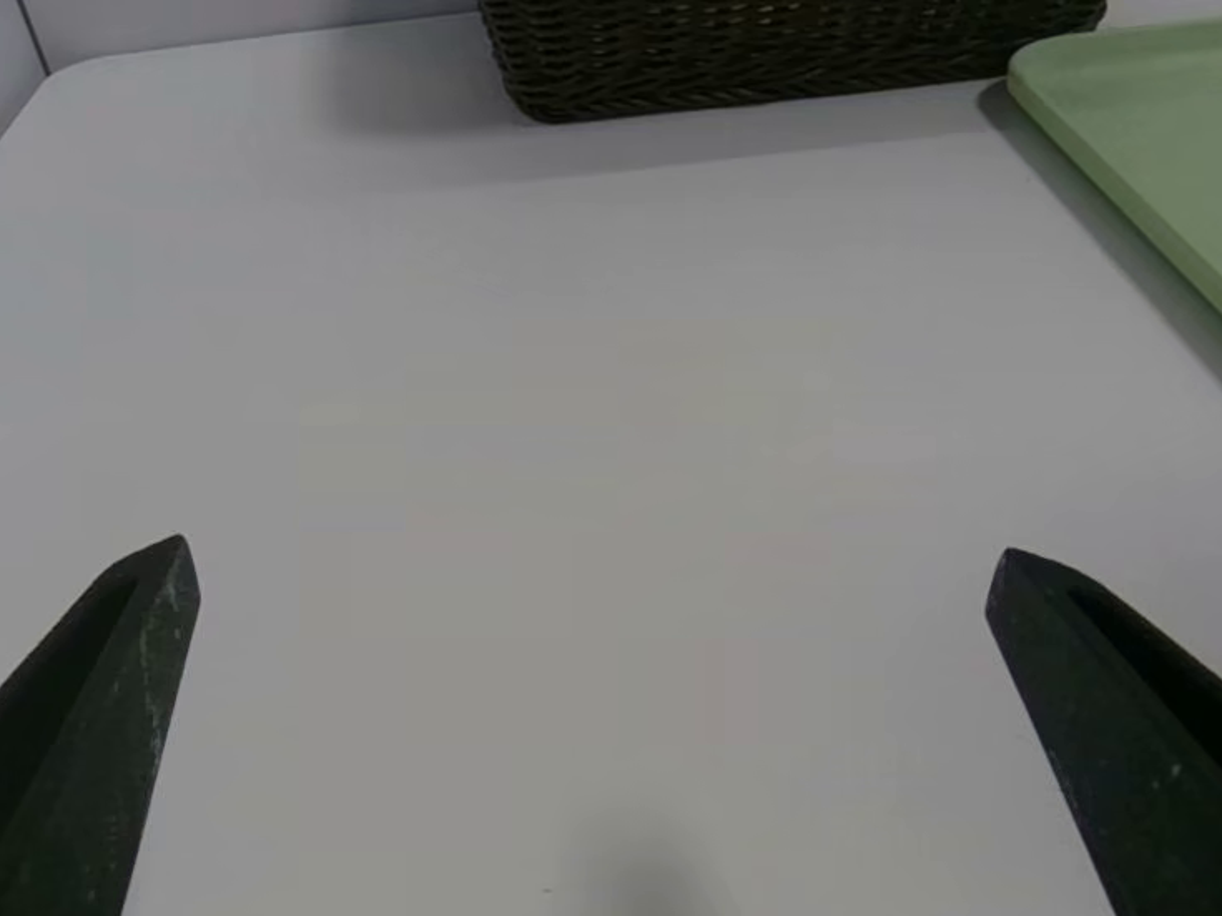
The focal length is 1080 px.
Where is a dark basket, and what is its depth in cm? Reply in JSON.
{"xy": [597, 55], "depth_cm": 41.5}
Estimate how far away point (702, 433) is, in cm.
28.5
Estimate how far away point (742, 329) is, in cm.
31.8
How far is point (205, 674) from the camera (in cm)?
24.3
